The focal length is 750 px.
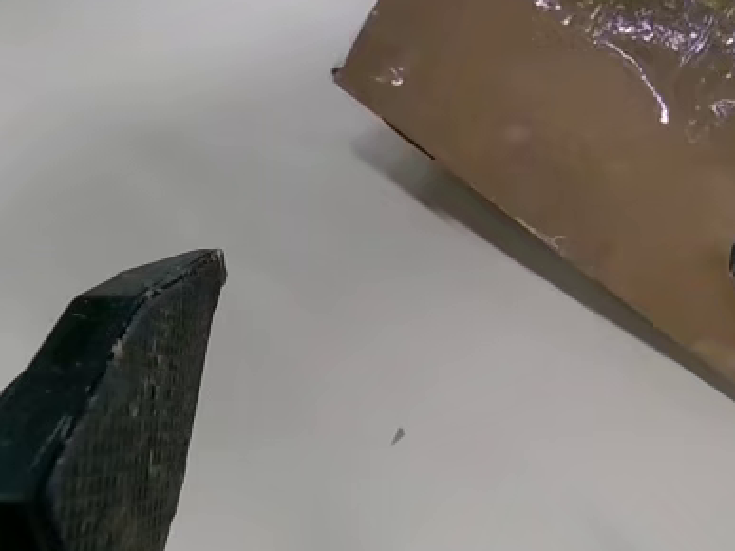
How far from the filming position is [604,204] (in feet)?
0.835

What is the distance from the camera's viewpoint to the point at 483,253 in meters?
0.290

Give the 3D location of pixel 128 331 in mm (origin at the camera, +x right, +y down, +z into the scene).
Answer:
(-23, 5, 74)

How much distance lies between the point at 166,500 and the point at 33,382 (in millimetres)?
23

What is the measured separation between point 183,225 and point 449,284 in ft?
0.340

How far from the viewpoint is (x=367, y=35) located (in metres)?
0.275

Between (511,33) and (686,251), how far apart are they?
0.097 m

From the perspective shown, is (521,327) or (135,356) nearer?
(135,356)

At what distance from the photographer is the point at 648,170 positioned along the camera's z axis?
24.8 cm

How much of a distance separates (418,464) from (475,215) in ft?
0.366

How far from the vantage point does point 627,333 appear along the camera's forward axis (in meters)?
0.267

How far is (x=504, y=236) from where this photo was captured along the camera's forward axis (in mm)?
295

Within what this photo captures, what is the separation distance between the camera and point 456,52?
0.869ft

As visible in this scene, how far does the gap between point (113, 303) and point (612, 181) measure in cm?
20.9

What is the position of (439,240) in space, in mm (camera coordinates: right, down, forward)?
(28, -14, 294)

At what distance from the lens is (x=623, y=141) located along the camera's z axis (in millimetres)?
249

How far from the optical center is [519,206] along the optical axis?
0.868ft

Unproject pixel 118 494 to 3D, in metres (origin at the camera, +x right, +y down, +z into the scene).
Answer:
(-0.023, 0.020, 0.071)

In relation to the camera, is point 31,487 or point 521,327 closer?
point 31,487

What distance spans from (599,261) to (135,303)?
0.209 meters
